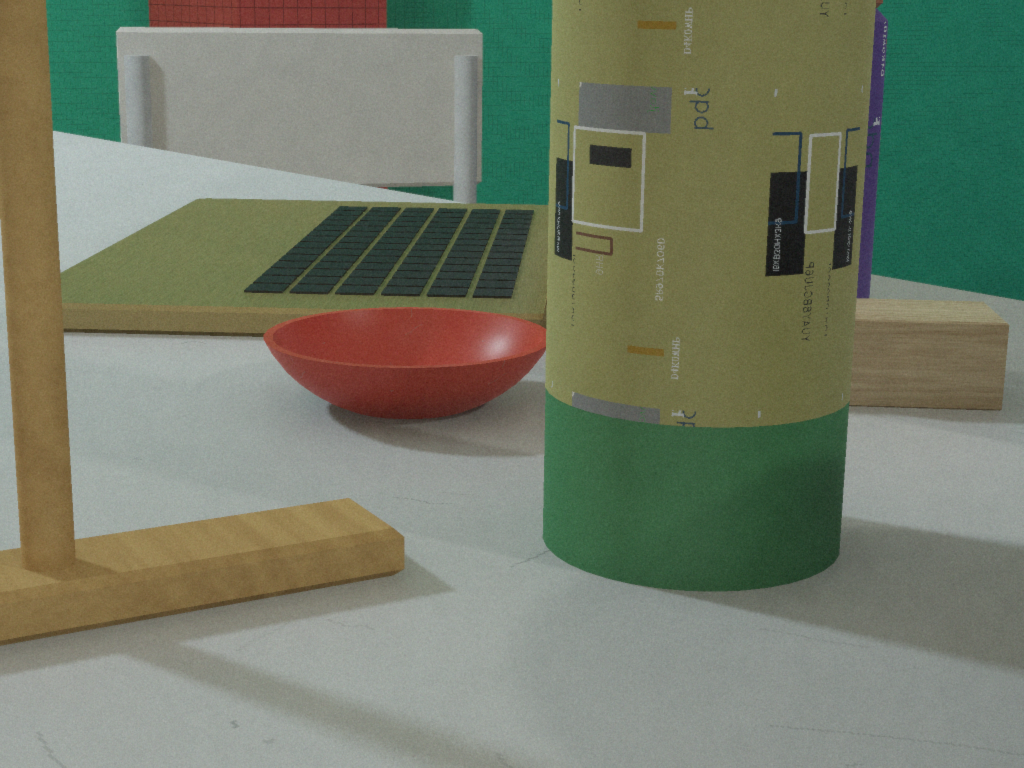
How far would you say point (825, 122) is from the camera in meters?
0.362

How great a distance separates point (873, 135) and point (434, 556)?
1.073ft

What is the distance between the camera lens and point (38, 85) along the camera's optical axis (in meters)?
0.331

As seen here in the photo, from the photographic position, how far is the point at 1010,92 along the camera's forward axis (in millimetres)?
4117

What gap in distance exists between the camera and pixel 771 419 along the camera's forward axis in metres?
0.374

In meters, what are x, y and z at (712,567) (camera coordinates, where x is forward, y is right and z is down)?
(0.380, 0.047, 0.043)

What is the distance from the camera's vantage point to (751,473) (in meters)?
0.375

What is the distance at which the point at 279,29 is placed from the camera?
1.852m

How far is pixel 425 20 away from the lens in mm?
3657

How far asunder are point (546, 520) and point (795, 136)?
0.380ft

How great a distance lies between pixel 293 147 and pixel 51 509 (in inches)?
61.79

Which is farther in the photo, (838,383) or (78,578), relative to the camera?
(838,383)

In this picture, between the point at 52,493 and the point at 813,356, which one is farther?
the point at 813,356

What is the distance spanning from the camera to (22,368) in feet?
1.126

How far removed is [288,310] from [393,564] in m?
0.273

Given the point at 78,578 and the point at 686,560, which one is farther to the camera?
the point at 686,560

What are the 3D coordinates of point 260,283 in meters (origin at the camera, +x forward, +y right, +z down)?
(0.688, -0.107, -0.043)
